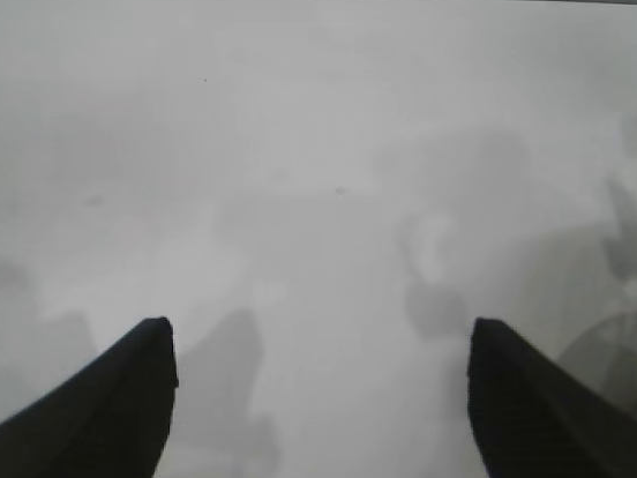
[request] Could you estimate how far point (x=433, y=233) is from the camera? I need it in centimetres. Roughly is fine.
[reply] The range from the camera to point (x=433, y=233) is 29 cm.
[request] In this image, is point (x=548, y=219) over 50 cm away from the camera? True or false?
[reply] False
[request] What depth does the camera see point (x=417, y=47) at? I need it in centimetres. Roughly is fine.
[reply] In this image, the depth of point (x=417, y=47) is roughly 32 cm.
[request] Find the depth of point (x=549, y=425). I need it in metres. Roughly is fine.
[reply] From where the picture was taken, point (x=549, y=425) is about 0.08 m away.
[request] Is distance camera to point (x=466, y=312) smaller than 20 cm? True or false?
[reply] False
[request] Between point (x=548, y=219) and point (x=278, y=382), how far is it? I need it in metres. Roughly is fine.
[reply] A string stretched from point (x=278, y=382) to point (x=548, y=219) would measure 0.18 m.
